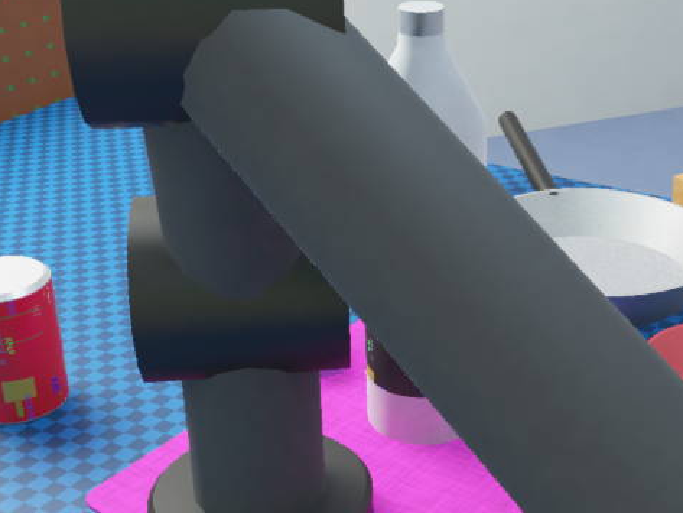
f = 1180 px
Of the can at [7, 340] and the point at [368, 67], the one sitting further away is the can at [7, 340].
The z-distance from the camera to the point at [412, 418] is 85.5 cm.
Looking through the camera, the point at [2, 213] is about 129.8 cm away.
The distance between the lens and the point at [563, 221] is 118.0 cm.
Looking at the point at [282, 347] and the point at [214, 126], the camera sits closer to the point at [214, 126].
